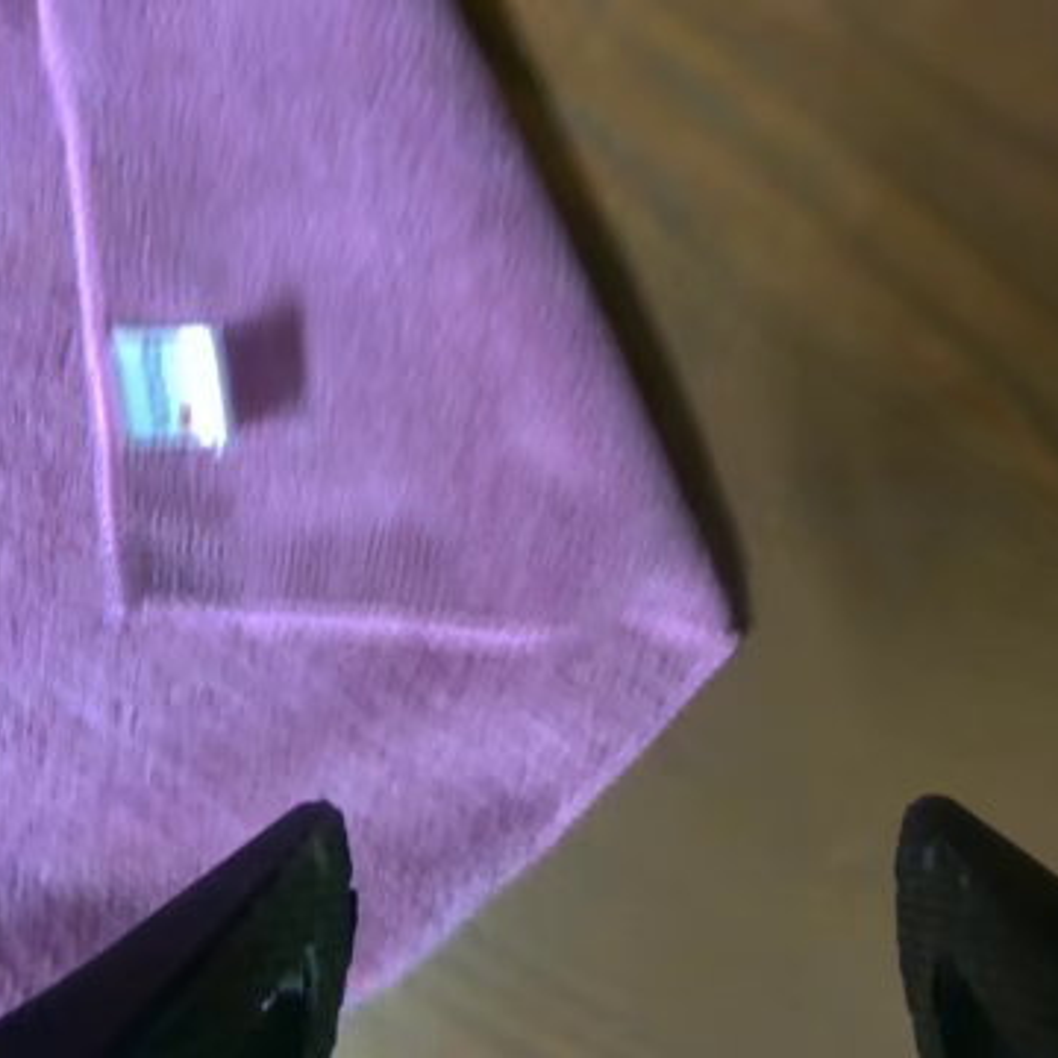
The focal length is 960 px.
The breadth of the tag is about 2.2 centimeters.
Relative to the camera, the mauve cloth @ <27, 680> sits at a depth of 20.3 centimeters.
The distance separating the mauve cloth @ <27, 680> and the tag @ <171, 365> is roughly 7.6 centimeters.
